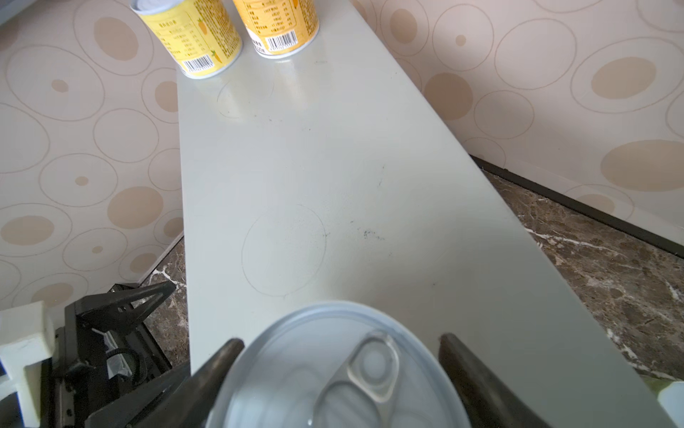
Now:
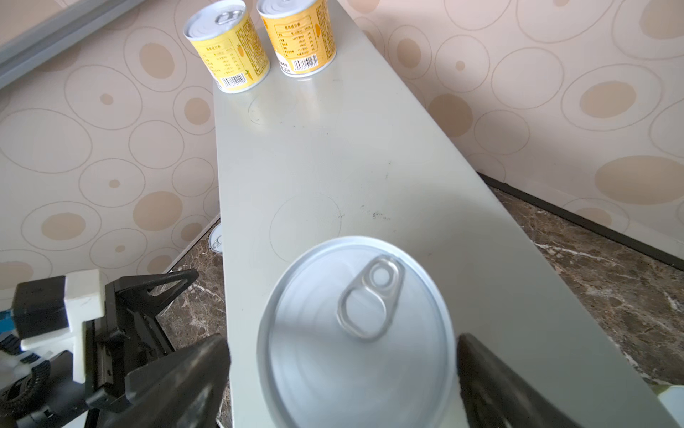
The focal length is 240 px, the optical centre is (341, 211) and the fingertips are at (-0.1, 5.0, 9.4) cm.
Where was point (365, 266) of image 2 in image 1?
[353, 347]
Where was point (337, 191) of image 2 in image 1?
[321, 202]
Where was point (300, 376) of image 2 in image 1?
out of view
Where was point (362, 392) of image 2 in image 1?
out of view
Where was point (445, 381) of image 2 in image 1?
out of view
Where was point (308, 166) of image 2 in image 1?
[287, 170]
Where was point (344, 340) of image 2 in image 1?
out of view
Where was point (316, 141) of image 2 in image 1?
[296, 138]
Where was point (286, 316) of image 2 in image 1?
[243, 421]
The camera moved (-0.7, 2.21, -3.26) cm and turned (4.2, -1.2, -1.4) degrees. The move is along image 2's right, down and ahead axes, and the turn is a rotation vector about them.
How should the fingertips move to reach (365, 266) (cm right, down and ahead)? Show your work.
In image 1: (353, 347)
Lens distortion: small
With the camera's turn undone = (353, 347) rotated by (-4.2, 1.2, 1.4) degrees = (355, 372)
Parallax in y = 372 − 266 = 106 px
Pixels from centre = 372 − 211 = 161 px
Depth = (focal length × move down − pixels from centre × move ahead) ÷ parallax = (240 × 2.21 − 161 × (-3.26)) ÷ 106 = (530.4 − (-524.86)) ÷ 106 = 1055.26 ÷ 106 = 10.0 cm
Right of the camera ≈ 1.0 cm
Down from the camera ≈ 2.1 cm
From the fingertips = (right, down, depth) − fingertips = (1.0, 2.1, 10.0) − (-0.1, 5.0, 9.4) = (1.1, -2.9, 0.6) cm
If I closed now, would that point be between the fingertips? no
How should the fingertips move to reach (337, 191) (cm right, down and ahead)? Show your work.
In image 1: (321, 202)
Lens distortion: small
With the camera's turn undone = (321, 202) rotated by (-4.2, 1.2, 1.4) degrees = (326, 219)
Parallax in y = 219 − 191 = 28 px
Pixels from centre = 219 − 211 = 8 px
Depth = (focal length × move down − pixels from centre × move ahead) ÷ parallax = (240 × 2.21 − 8 × (-3.26)) ÷ 28 = (530.4 − (-26.08)) ÷ 28 = 556.48 ÷ 28 = 19.9 cm
Right of the camera ≈ -0.3 cm
Down from the camera ≈ -1.5 cm
From the fingertips = (right, down, depth) − fingertips = (-0.3, -1.5, 19.9) − (-0.1, 5.0, 9.4) = (-0.2, -6.5, 10.5) cm
If I closed now, would that point be between the fingertips? no
